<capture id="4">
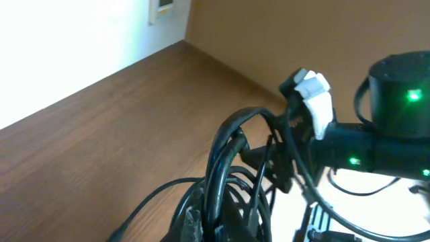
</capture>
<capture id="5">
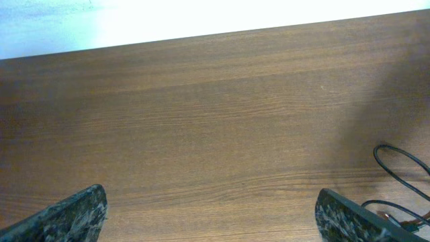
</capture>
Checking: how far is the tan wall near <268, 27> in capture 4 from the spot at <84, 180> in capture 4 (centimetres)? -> 75.2
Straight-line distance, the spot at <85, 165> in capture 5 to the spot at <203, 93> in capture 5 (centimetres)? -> 31.0
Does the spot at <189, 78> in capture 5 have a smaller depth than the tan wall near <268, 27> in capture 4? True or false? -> true
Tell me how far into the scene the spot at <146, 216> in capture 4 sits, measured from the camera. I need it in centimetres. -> 48.4
